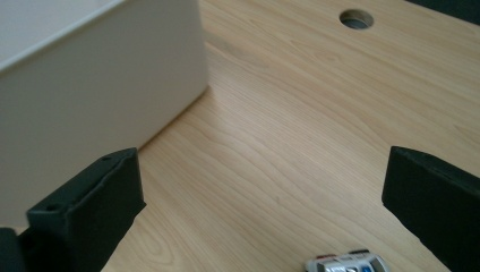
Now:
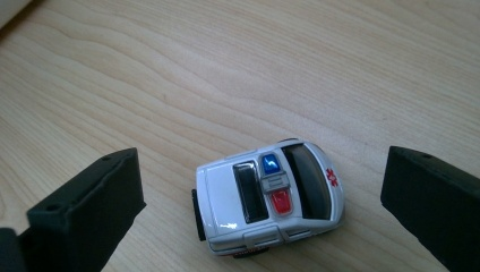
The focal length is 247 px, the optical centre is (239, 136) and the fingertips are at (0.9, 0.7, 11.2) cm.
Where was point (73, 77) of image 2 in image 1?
[213, 170]
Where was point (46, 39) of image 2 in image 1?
[193, 137]
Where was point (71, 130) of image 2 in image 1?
[215, 210]
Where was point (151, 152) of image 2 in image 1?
[269, 236]
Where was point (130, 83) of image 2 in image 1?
[254, 183]
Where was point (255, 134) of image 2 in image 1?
[337, 237]
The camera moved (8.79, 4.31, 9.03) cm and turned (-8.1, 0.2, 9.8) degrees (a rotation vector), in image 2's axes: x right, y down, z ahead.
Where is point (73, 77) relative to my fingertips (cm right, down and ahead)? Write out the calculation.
Same point in image 1: (213, 170)
Lens distortion: small
Without the rotation = (213, 170) rotated by (8.1, -0.2, -9.8) degrees = (216, 139)
Parallax in x = 216 − 73 = 143 px
Pixels from centre = 216 − 239 = -23 px
Depth = (focal length × move right − pixels from centre × move ahead) / parallax = (247 × 8.79 − (-23) × 9.03) / 143 = (2171.13 − (-207.69)) / 143 = 2378.82 / 143 = 16.6 cm
Right of the camera = (x − centre x) × depth / focal length = (73 − 239) × 16.6 / 247 = -11.2 cm
Down from the camera = (y − centre y) × depth / focal length = (77 − 136) × 16.6 / 247 = -4.0 cm
Offset = (right, down, depth) − fingertips = (-11.2, -4.0, 16.6) − (0.9, 0.7, 11.2) = (-12.1, -4.7, 5.4) cm
Between the fingers? no
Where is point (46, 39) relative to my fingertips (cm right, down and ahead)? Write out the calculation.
Same point in image 1: (193, 137)
Lens distortion: small
Without the rotation = (193, 137) rotated by (8.1, -0.2, -9.8) degrees = (190, 110)
Parallax in x = 190 − 46 = 144 px
Pixels from centre = 190 − 239 = -49 px
Depth = (focal length × move right − pixels from centre × move ahead) / parallax = (247 × 8.79 − (-49) × 9.03) / 144 = (2171.13 − (-442.47)) / 144 = 2613.6 / 144 = 18.1 cm
Right of the camera ≈ -14.3 cm
Down from the camera ≈ -7.2 cm
Offset = (right, down, depth) − fingertips = (-14.3, -7.2, 18.1) − (0.9, 0.7, 11.2) = (-15.2, -7.9, 6.9) cm
Between the fingers? no
